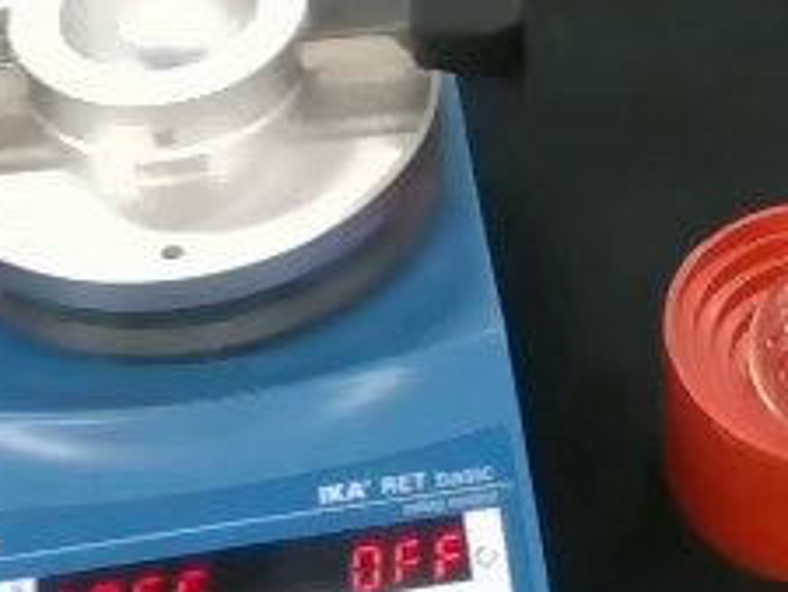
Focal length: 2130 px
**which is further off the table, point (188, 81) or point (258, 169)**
point (188, 81)

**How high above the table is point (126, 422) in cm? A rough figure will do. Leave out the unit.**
6

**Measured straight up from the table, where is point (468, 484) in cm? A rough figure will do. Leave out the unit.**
5

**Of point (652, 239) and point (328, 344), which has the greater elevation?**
point (328, 344)

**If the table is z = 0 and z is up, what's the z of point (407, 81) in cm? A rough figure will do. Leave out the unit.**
9

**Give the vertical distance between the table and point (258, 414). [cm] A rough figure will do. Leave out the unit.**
6

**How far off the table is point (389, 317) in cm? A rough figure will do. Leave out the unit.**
6

